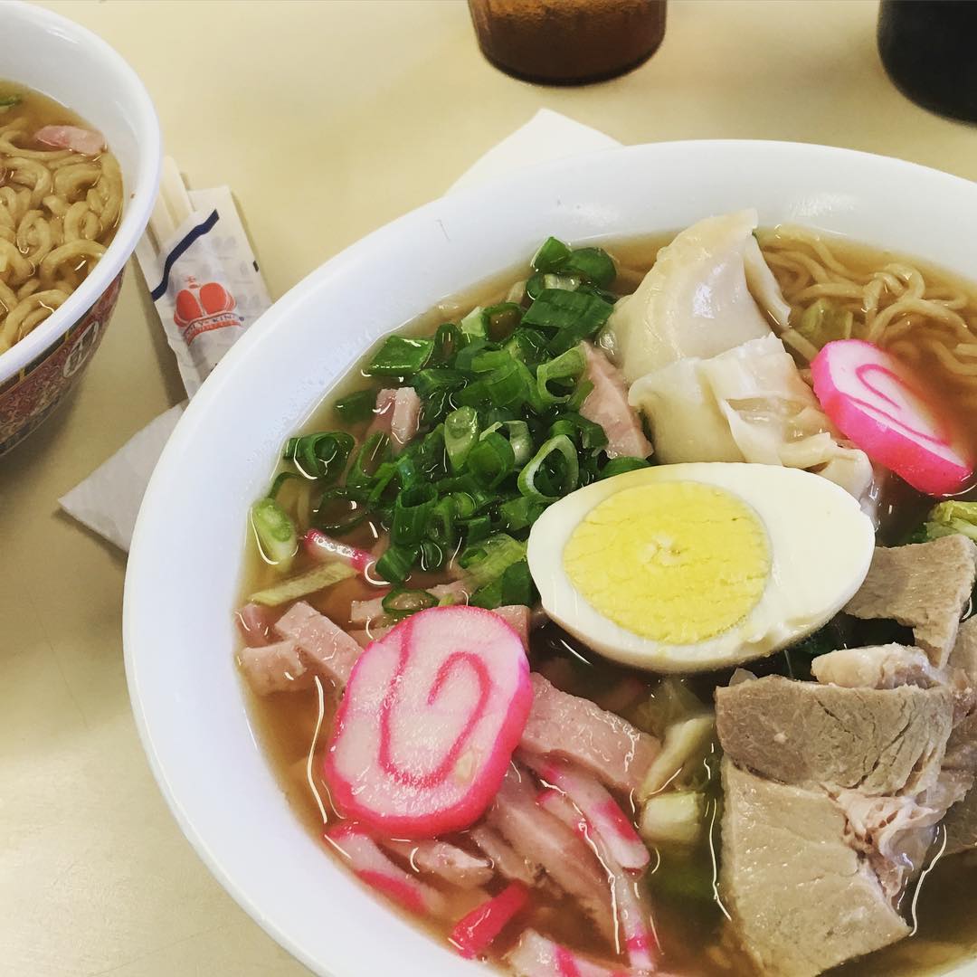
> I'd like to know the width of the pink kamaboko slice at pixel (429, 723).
Just about 1.5 in.
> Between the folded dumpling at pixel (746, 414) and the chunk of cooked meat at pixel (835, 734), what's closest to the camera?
Looks like the chunk of cooked meat.
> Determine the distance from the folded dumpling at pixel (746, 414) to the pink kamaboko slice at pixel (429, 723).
About 3.3 in, straight-line.
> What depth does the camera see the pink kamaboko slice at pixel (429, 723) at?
Close to 8.6 in.
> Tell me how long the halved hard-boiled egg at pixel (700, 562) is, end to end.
Roughly 2.2 in.
